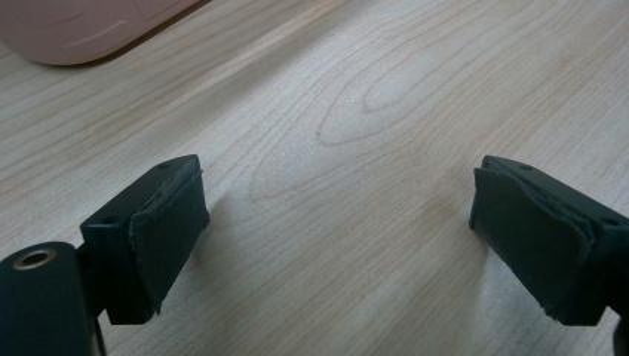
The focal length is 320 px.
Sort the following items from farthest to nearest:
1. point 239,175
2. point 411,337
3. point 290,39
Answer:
point 290,39, point 239,175, point 411,337

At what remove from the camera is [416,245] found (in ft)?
0.33

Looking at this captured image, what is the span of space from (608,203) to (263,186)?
0.12 metres

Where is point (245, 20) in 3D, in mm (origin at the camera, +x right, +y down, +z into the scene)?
(-30, -69, 139)

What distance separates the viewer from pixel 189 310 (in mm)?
92

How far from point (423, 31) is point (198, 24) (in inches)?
3.82

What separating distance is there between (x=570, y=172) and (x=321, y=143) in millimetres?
87

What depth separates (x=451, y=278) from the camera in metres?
0.10

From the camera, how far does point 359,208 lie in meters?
0.10

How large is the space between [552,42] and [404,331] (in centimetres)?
13.3

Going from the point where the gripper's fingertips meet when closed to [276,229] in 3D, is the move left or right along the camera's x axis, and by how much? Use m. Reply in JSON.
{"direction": "left", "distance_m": 0.022}

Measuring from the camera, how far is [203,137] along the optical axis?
11.6 cm

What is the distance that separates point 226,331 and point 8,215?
8.2cm

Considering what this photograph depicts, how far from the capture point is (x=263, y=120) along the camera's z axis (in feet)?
0.39

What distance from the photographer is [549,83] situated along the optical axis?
126 millimetres

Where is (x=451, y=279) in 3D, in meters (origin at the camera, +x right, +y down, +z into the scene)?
(0.041, 0.030, 0.096)

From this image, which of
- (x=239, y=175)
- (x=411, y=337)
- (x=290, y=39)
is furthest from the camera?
(x=290, y=39)

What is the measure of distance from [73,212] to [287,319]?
7.8cm

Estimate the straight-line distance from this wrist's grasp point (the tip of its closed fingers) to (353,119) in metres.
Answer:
0.03

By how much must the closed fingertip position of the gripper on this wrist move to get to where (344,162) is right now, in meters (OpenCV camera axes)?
(0.001, -0.007, 0.000)

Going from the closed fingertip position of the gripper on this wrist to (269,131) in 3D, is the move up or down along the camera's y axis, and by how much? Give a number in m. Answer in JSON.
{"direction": "up", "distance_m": 0.019}

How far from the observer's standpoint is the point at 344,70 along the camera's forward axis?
128 mm

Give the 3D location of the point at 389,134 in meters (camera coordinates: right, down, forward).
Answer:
(0.027, -0.016, 0.116)

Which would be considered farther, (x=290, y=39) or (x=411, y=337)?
(x=290, y=39)

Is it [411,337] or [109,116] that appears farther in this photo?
[109,116]

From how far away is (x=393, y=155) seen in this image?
11.3 cm

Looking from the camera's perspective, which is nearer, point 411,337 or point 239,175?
point 411,337
